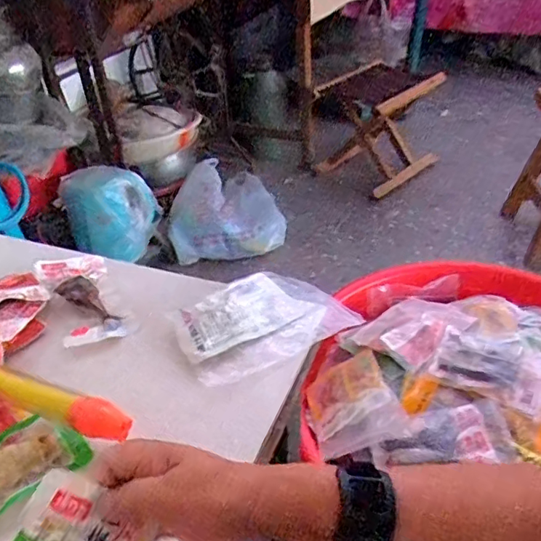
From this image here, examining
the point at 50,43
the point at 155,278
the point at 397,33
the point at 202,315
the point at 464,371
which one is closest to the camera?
the point at 202,315

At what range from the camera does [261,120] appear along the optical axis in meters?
1.760

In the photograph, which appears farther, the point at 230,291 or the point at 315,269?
the point at 315,269

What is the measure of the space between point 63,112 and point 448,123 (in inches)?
48.03

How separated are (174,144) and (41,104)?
336 millimetres

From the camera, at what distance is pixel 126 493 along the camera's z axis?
307mm

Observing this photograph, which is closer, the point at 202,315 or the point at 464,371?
the point at 202,315

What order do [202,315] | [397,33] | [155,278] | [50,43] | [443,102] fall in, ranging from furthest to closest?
[397,33] > [443,102] > [50,43] > [155,278] > [202,315]

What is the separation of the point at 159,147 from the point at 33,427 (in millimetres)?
1004

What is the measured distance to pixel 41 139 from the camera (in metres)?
1.203

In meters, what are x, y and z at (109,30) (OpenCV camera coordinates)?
(-0.339, -0.504, 1.091)

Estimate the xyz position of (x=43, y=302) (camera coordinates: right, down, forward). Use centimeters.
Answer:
(-25.9, 3.7, 59.1)

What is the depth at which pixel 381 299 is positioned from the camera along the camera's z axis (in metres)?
1.065

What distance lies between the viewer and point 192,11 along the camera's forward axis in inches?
55.53

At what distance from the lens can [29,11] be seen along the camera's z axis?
1.028 metres

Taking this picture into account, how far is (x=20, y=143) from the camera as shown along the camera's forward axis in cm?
117.4

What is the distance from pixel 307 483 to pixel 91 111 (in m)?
1.117

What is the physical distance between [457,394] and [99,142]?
0.999 meters

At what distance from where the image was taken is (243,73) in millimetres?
1570

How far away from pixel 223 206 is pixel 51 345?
0.935 m

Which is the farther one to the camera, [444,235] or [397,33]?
[397,33]

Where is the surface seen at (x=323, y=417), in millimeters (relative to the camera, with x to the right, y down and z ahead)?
(84, 232, 821)

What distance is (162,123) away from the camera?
131.7 centimetres
